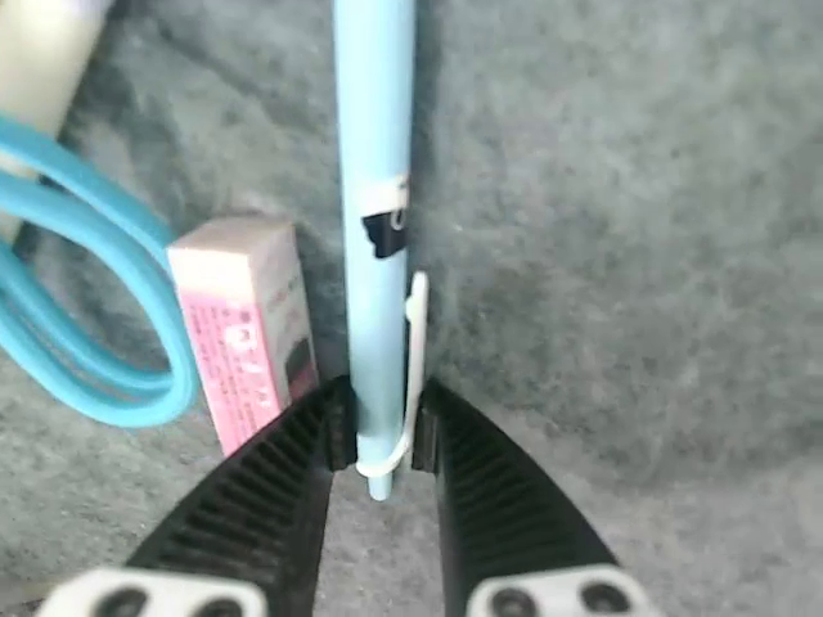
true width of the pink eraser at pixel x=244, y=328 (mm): 21
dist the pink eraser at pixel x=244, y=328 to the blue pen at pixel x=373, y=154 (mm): 37
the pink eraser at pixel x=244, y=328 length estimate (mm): 38
